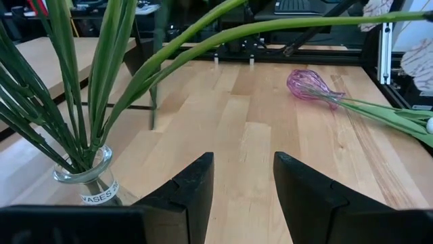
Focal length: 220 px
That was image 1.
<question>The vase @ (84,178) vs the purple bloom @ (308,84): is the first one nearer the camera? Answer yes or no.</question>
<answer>Yes</answer>
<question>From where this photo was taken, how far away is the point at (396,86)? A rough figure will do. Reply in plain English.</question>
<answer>Maybe 61 cm.</answer>
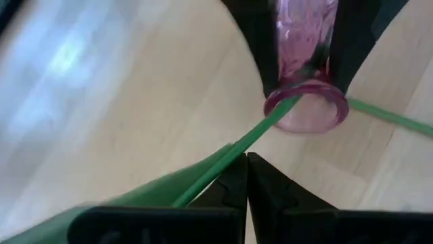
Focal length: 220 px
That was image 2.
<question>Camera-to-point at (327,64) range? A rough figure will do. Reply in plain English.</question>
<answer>Estimated at 8 cm.</answer>
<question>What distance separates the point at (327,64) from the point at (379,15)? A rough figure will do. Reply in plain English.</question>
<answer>I get 2 cm.</answer>
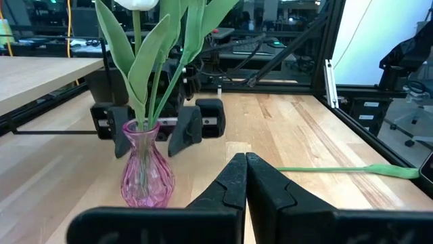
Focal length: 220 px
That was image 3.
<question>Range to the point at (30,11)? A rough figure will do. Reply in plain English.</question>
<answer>Maybe 284 cm.</answer>
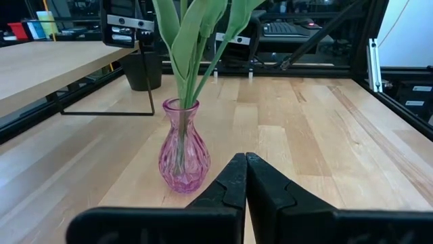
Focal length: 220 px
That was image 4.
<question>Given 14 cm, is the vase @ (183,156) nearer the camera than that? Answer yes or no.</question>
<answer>No</answer>
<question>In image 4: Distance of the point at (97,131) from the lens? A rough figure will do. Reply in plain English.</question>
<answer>I'd say 40 cm.</answer>
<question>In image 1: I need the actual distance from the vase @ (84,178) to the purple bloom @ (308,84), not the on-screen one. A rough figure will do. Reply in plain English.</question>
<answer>Close to 42 cm.</answer>
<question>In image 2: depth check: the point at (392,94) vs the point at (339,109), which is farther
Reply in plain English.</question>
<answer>The point at (392,94) sits farther back.</answer>
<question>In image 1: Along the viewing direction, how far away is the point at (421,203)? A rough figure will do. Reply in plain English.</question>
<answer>26 cm from the camera.</answer>
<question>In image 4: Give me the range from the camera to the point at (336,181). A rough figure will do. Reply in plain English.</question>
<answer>It's roughly 28 cm from the lens.</answer>
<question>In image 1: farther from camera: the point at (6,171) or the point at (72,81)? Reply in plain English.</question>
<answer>That would be the point at (6,171).</answer>
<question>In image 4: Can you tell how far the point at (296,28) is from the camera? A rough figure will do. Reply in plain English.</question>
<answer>Around 100 cm.</answer>
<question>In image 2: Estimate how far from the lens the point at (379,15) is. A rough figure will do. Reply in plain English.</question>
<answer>Estimated at 7 cm.</answer>
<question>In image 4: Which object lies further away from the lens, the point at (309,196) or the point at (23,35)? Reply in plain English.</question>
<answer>It would be the point at (23,35).</answer>
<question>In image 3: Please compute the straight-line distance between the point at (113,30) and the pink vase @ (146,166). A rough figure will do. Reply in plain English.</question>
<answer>Best guess: 13 cm.</answer>
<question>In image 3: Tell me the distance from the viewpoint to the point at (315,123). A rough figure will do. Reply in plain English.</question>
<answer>Approximately 51 cm.</answer>
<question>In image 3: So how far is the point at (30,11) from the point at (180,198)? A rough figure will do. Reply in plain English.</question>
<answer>approx 384 cm</answer>
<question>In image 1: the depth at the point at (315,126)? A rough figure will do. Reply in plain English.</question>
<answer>About 39 cm from the camera.</answer>
